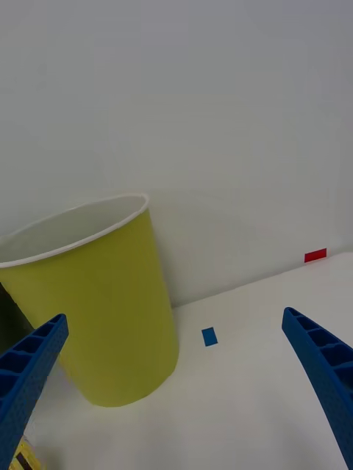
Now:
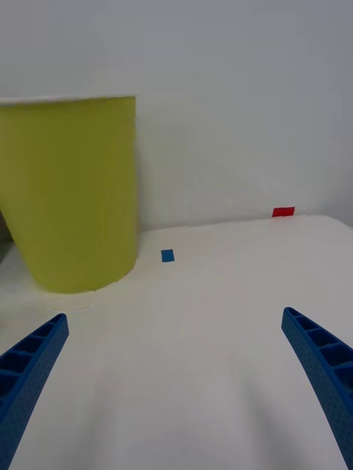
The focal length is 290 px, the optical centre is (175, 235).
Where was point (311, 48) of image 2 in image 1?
[305, 100]
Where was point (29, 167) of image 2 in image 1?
[63, 307]
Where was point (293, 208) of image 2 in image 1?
[324, 250]
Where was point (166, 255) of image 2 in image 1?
[208, 335]
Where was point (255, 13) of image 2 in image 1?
[242, 86]
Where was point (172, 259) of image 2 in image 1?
[215, 341]
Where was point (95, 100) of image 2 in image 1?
[113, 233]
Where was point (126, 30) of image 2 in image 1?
[124, 134]
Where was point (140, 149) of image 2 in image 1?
[159, 233]
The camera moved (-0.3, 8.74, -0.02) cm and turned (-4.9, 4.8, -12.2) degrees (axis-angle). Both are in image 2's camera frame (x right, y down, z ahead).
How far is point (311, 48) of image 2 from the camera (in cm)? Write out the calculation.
Match in image 1: (305, 100)
Lens distortion: too large to triangulate
Depth by eye ≈ 44.0 cm
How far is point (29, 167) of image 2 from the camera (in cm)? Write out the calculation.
Match in image 1: (63, 307)
Lens distortion: small
With the camera's turn undone = (63, 307) rotated by (4.9, -4.8, 12.2) degrees = (25, 255)
Disparity in y = 255 − 167 = 88 px
Pixels from centre = 255 − 235 = 20 px
Depth = (focal length × move down − pixels from centre × move ahead) ÷ disparity = (290 × 8.74 − 20 × (-0.02)) ÷ 88 = (2534.6 − (-0.4)) ÷ 88 = 2535 ÷ 88 = 28.8 cm
